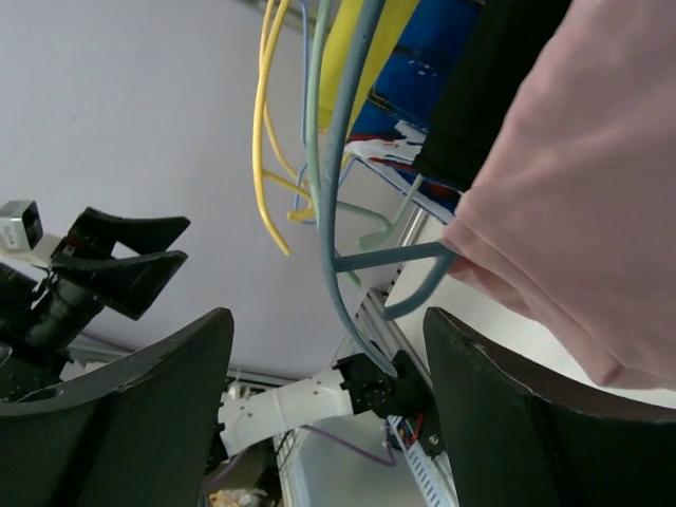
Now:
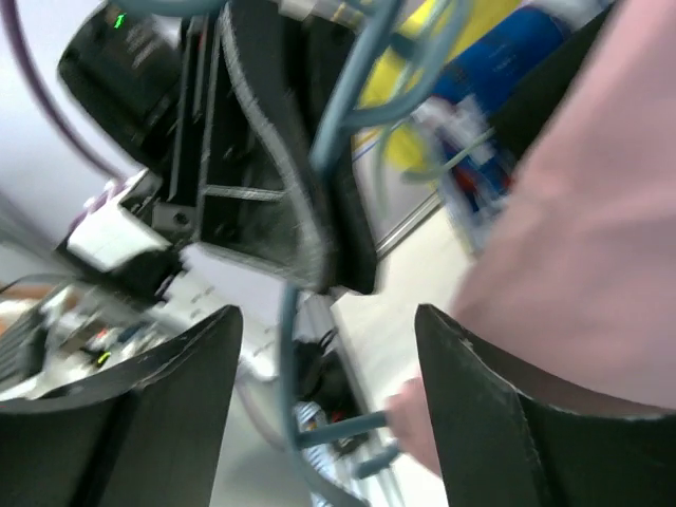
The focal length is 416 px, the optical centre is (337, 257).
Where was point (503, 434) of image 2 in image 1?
on the gripper
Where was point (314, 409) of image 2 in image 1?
[398, 415]
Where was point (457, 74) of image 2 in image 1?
[383, 99]
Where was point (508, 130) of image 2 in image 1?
[438, 165]
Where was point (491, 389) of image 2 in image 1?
on the gripper
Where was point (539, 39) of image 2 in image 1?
[451, 26]
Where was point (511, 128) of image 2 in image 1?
[440, 162]
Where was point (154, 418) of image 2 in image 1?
on the gripper
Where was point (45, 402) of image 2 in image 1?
on the gripper
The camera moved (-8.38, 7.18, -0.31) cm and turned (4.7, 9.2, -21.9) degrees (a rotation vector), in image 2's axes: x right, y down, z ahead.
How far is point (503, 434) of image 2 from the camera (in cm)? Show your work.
Match in image 1: it moves with the camera, so can't triangulate
Depth by eye ~ 7.2 cm
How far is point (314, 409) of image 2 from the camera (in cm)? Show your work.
Match in image 1: (398, 415)
Lens distortion: small
Corrected for the turn = (398, 415) rotated by (-4.7, -9.2, 21.9) degrees = (261, 454)
Parallax in x = 261 - 314 = -53 px
Pixels from centre = 261 - 337 = -76 px
Depth = (focal length * move right - pixels from centre * move ahead) / parallax = (416 * (-8.38) - (-76) * (-0.31)) / (-53) = (-3486.08 - 23.56) / (-53) = -3509.64 / (-53) = 66.2 cm
